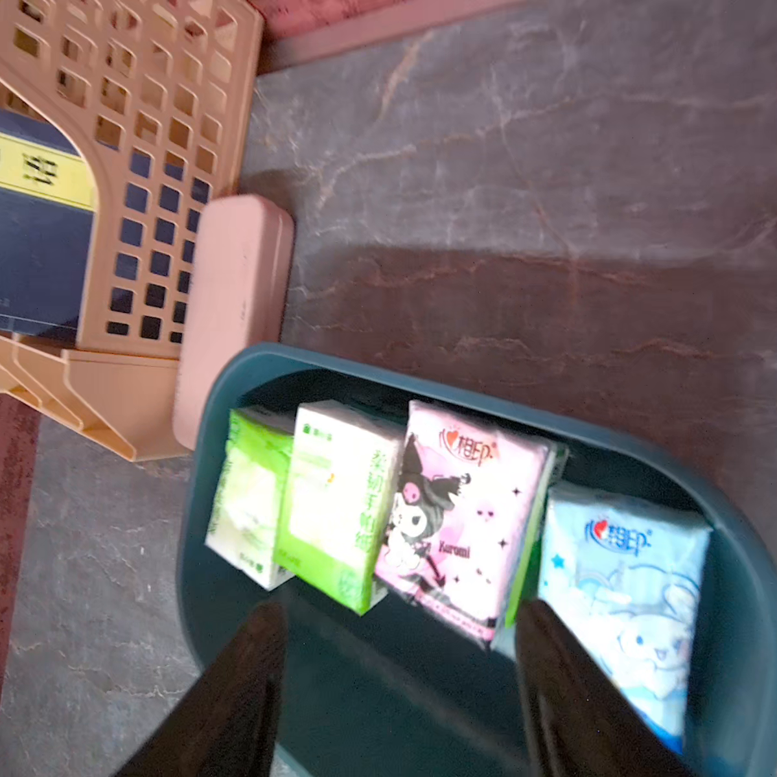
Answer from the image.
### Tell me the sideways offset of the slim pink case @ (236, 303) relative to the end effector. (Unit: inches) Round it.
Left: 4 in

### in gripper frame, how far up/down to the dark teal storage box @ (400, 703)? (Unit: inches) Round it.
Down: 6 in

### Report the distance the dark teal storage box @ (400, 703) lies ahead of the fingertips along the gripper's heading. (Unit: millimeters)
67 mm

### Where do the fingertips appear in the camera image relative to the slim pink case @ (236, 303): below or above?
Below

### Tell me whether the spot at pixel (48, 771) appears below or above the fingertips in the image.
Below

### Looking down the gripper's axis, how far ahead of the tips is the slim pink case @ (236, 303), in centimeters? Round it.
21 cm

